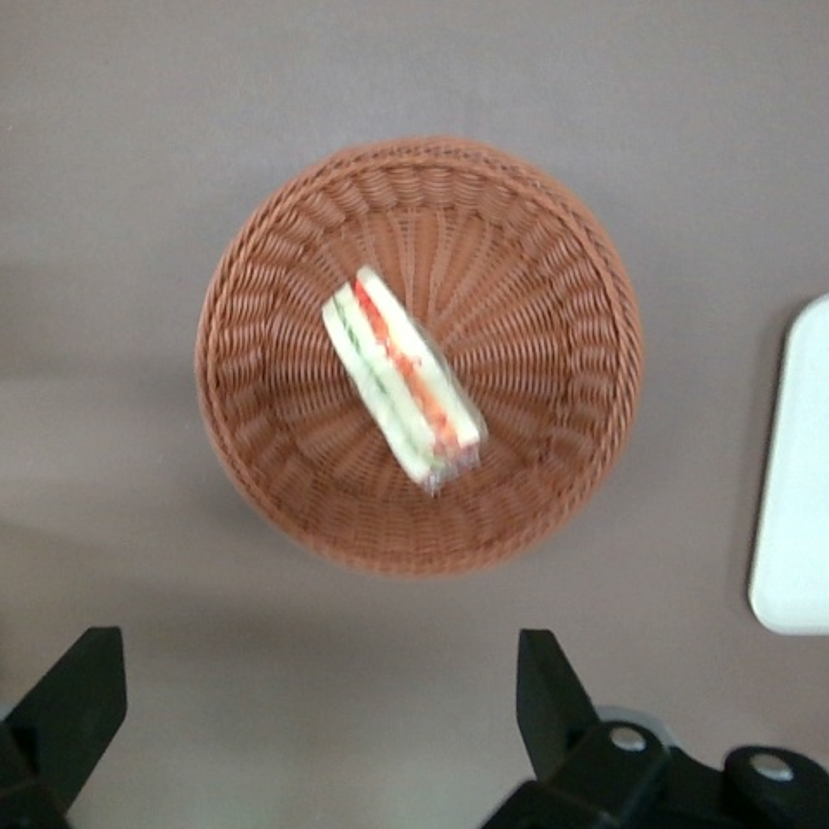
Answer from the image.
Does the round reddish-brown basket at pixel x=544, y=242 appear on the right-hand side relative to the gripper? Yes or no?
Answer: yes
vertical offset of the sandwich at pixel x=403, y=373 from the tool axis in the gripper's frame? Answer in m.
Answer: 0.04 up
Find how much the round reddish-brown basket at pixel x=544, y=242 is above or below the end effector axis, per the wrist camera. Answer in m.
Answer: 0.12 up
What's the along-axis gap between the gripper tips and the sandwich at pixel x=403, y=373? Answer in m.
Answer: 0.25
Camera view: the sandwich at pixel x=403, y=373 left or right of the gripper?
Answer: right
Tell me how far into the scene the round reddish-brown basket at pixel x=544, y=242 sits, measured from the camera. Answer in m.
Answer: 0.44
